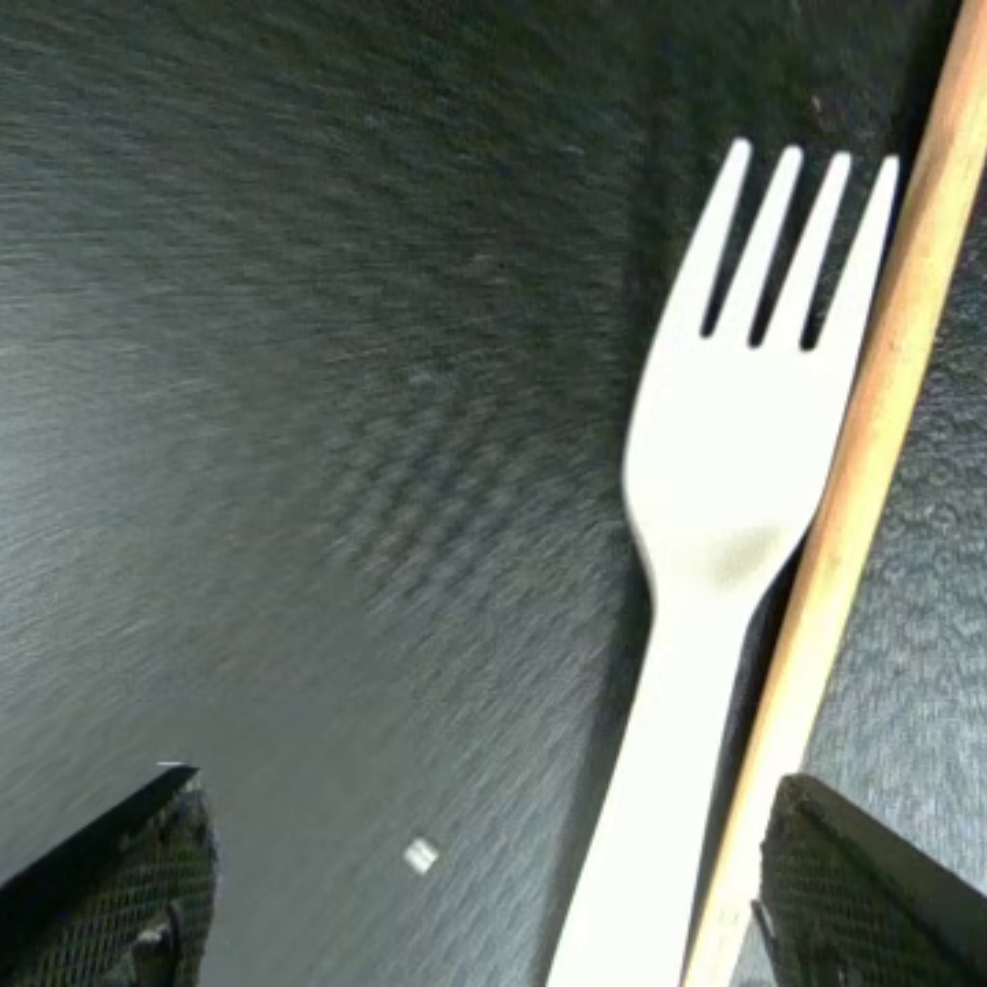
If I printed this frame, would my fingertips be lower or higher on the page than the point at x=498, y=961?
higher
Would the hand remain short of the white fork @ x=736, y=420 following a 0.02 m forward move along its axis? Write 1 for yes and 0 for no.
1
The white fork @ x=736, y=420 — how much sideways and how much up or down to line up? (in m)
0.031 m right / 0.033 m up
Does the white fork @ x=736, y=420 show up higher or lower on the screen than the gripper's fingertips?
higher
